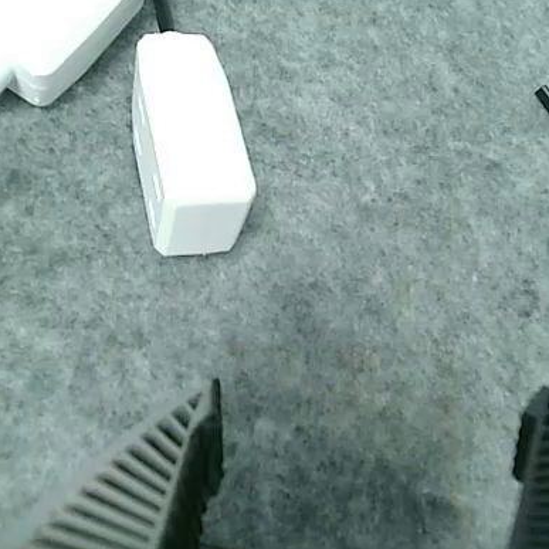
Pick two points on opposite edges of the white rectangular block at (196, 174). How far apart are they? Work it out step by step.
Physical size ≈ 5.5 cm
Endpoints: (169, 31), (211, 253)
Apparent size = √((211 - 169)² + (253 - 31)²) = 226 px
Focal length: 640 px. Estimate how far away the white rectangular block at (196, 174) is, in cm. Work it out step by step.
Distance = focal length × physical size / apparent size = 640 × 5.5 / 226 = 15.6 cm
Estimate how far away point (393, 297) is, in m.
0.192
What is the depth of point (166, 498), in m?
0.088
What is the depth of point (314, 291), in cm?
18.2
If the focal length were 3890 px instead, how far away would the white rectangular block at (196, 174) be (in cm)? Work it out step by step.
Distance = focal length × physical size / apparent size = 3890 × 5.5 / 226 = 94.7 cm
